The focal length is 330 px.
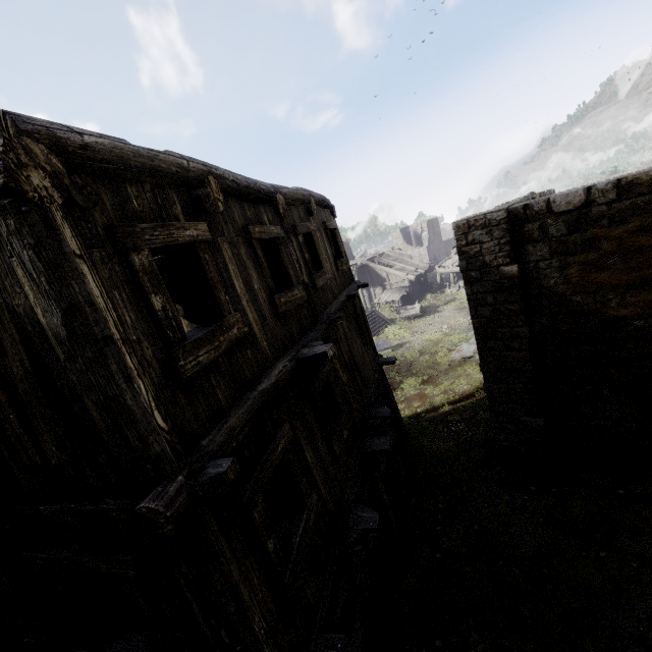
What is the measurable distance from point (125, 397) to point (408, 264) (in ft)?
129

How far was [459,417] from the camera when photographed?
13.7m

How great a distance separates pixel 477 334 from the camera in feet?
30.2

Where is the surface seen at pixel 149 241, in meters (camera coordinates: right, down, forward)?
(-1.63, -0.78, 3.01)

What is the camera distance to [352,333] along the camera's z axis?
29.7ft

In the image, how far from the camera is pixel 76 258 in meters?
2.36

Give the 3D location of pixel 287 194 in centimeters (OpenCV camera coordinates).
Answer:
(-80, -276, 682)

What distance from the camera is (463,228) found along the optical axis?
8.45 metres

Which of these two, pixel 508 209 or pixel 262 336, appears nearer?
pixel 262 336

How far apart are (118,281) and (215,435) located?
1.59m

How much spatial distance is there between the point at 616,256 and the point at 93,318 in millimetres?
9230

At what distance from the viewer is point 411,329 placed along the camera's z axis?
1063 inches

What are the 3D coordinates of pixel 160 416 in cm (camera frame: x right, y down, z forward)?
(-132, 72, 261)

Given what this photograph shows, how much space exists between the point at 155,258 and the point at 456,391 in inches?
555

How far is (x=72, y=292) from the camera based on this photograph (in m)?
2.29

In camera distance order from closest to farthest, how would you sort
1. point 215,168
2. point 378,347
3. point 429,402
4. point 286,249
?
point 215,168 → point 286,249 → point 429,402 → point 378,347

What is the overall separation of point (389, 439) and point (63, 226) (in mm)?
6509

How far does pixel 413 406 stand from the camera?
16188 mm

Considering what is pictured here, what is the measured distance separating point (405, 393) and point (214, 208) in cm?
1595

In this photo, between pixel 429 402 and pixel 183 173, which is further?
pixel 429 402

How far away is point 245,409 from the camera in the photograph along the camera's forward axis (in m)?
3.54

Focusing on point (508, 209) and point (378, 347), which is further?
point (378, 347)

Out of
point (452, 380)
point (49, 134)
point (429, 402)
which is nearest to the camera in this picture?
point (49, 134)
